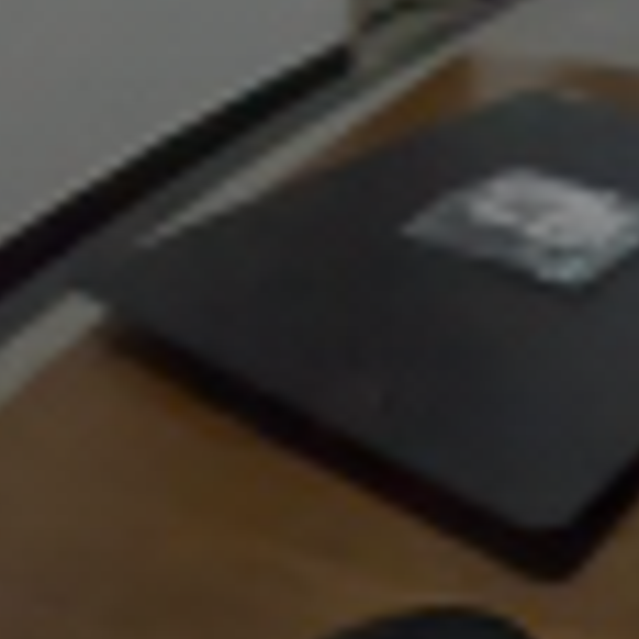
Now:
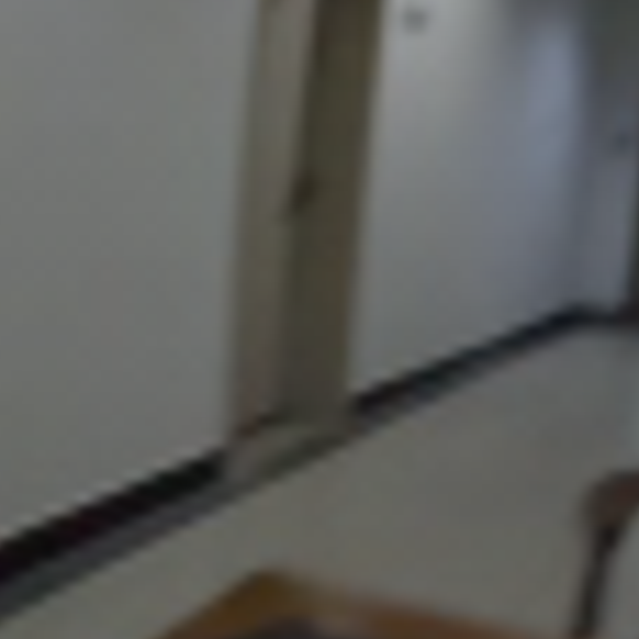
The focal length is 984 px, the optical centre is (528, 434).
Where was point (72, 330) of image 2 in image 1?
out of view
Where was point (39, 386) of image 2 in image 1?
out of view
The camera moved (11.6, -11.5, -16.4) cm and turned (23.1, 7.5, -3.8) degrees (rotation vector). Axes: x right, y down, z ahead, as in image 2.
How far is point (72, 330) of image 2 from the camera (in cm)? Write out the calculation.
In image 1: out of view, so can't triangulate
Estimated depth: about 237.5 cm
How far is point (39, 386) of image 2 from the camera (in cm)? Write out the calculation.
In image 1: out of view, so can't triangulate
Estimated depth: about 229.2 cm
